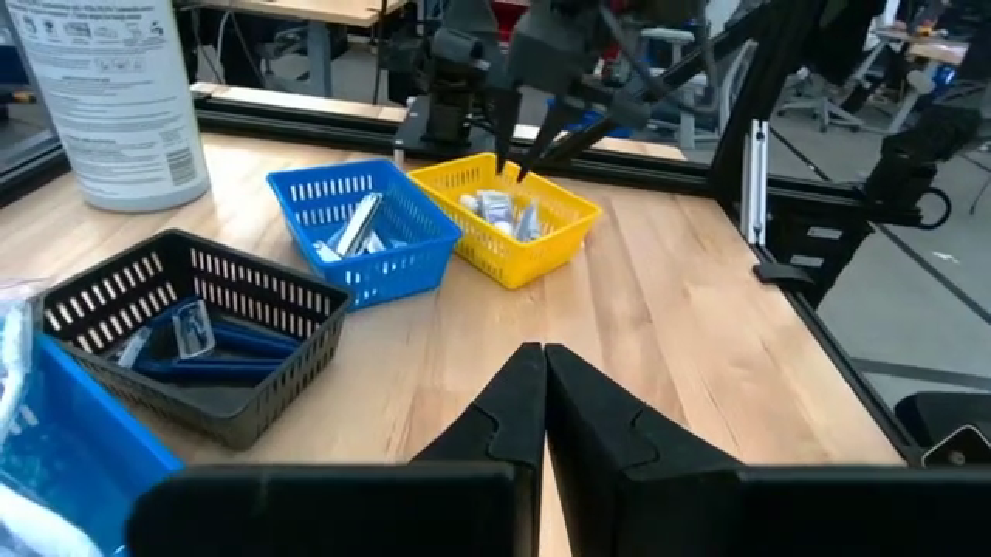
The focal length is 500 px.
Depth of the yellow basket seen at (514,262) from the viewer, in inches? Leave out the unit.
16.2
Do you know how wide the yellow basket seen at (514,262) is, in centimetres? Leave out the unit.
16.7
